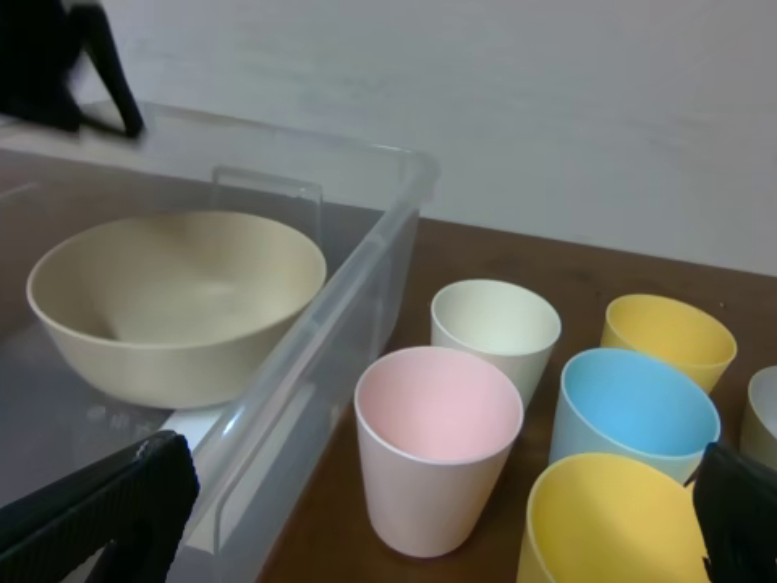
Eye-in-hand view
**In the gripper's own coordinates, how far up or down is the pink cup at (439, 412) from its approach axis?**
In the gripper frame, the vertical correction needed to align with the pink cup at (439, 412) is 0.107 meters down.

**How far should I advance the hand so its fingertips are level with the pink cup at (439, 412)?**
The pink cup at (439, 412) is 0.159 meters ahead.

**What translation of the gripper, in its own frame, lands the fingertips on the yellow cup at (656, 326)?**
Move 0.145 meters right, 0.097 meters down and 0.239 meters forward.

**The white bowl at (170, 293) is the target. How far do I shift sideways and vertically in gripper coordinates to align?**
In gripper coordinates, pointing the fingers straight at the white bowl at (170, 293) calls for a shift of 0.194 meters left and 0.088 meters down.

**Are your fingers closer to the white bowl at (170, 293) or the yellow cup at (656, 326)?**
Nearer: the yellow cup

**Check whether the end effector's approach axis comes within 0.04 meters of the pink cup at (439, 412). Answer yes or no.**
No

